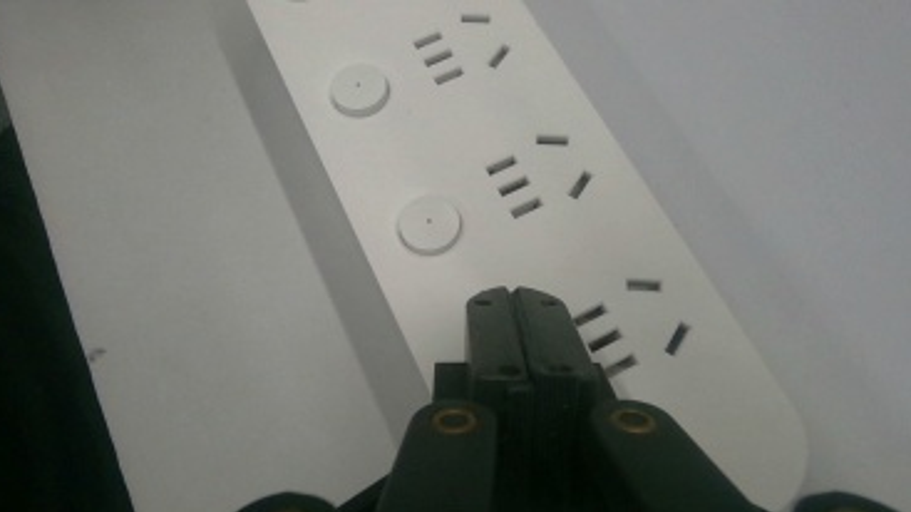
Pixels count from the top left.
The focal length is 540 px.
In the camera view, which way is the white power strip from the round button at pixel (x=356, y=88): left or right?
(A) left (B) right
B
For moving the round button to the white power strip, state the direction in the image: up or down.
(A) down (B) up
A
Is the width of the round button over 3 centimeters?
(A) No (B) Yes
A
